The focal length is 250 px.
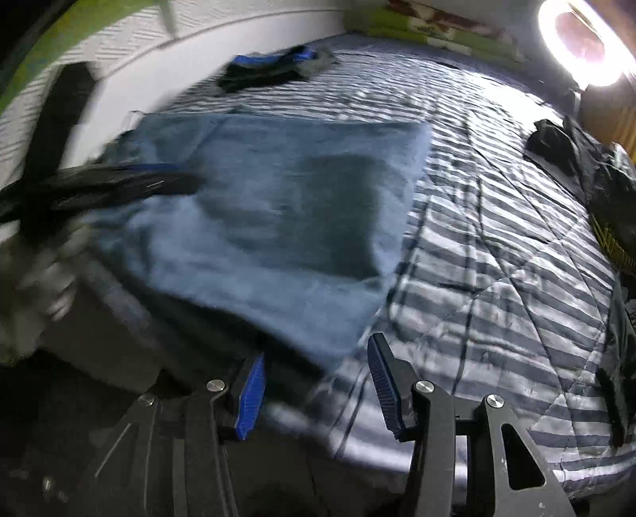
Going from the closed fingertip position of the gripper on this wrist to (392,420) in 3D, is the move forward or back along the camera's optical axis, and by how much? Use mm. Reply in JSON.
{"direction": "back", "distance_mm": 58}

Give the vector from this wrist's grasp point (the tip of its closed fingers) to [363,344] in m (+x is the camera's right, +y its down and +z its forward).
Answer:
(0.024, 0.002, 0.005)

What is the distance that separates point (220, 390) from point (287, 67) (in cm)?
52.6

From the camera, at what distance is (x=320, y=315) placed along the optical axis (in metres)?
0.128

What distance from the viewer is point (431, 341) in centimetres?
12.9

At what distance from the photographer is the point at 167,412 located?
2.49 inches

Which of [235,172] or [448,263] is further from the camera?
[235,172]

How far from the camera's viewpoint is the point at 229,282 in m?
0.145

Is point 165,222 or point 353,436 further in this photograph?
point 165,222

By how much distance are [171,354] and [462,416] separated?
166 millimetres

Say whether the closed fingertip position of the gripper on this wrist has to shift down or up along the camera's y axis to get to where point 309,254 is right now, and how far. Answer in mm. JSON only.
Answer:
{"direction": "up", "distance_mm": 49}

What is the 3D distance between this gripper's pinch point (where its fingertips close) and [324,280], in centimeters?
3.6

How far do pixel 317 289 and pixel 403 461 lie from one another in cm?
10.5

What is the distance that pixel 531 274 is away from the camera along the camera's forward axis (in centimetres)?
13.6

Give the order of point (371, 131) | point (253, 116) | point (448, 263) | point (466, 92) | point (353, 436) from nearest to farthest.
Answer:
point (353, 436), point (448, 263), point (371, 131), point (253, 116), point (466, 92)

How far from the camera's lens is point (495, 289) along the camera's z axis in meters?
0.136

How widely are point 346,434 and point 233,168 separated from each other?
0.234m

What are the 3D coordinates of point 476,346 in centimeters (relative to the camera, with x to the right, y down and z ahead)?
(9.4, 4.2, 12.2)

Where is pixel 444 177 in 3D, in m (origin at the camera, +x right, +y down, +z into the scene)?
(0.115, -0.089, 0.192)

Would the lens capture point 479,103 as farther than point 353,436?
Yes

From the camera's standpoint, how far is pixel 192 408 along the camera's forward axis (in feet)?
0.203

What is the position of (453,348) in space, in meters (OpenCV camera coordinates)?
(0.078, 0.042, 0.125)

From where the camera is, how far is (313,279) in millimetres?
141

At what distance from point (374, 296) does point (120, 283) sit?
0.674ft

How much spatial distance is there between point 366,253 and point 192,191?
16.9 centimetres

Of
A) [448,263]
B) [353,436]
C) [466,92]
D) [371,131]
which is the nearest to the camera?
[353,436]

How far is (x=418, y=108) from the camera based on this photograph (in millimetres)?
271
